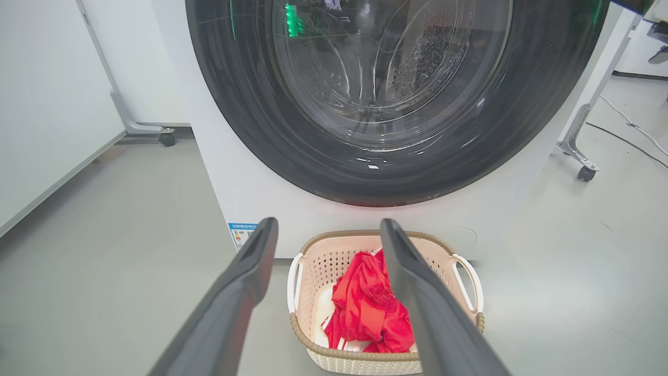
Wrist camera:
which farther the washing machine door @ (271, 140) vs the spot at (217, 358) = washing machine door @ (271, 140)
which farther the spot at (410, 226) vs the spot at (373, 39) = spot at (410, 226)
which farther the spot at (408, 125) vs the spot at (473, 122) = spot at (408, 125)
the spot at (331, 82) distance from viewpoint (mm) = 379
estimated depth of the spot at (465, 152) (mm) = 361
3D dist the washing machine door @ (271, 140) to the spot at (331, 82) (mm) = 122
